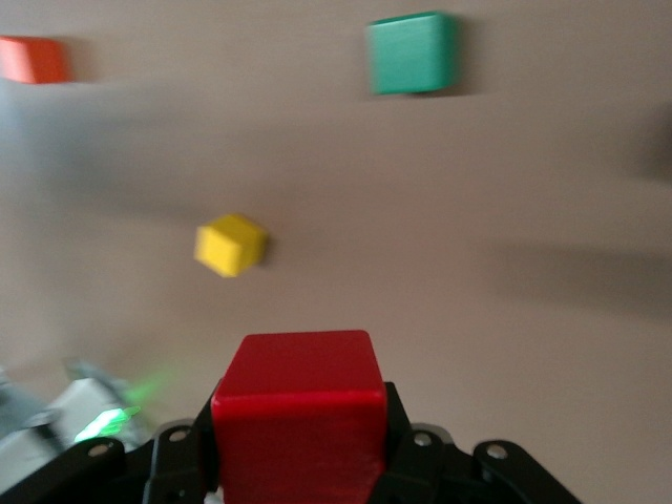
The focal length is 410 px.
- How much further from the lens than the spot at (90, 294) is the spot at (124, 428)?
Options: 2.9 inches | 6.0 inches
- 6.0 inches
